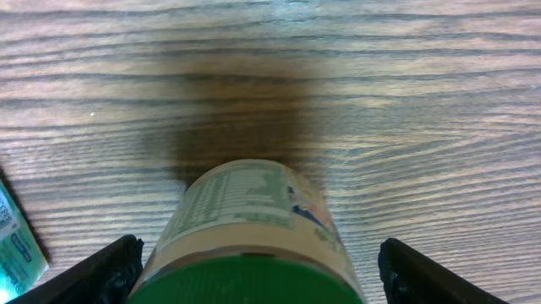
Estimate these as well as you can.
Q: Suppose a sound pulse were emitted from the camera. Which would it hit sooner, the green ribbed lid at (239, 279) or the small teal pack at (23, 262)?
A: the green ribbed lid
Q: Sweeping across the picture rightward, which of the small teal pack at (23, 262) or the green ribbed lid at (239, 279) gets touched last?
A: the green ribbed lid
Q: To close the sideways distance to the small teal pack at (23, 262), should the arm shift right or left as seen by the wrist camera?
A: left
